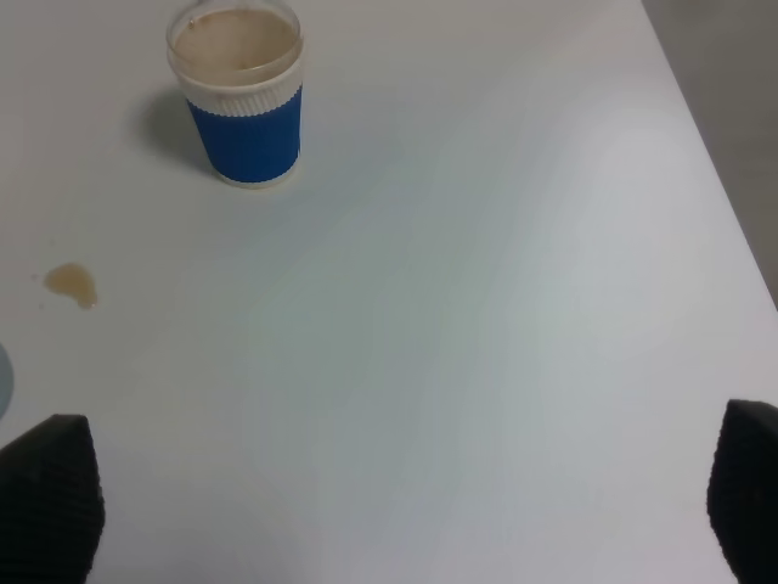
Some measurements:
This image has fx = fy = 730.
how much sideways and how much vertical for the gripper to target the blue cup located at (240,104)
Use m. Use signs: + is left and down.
0.083, -0.018
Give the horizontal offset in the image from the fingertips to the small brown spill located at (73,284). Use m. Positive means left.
0.177
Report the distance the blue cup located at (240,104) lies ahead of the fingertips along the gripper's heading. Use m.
0.312
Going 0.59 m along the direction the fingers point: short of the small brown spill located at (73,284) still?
no
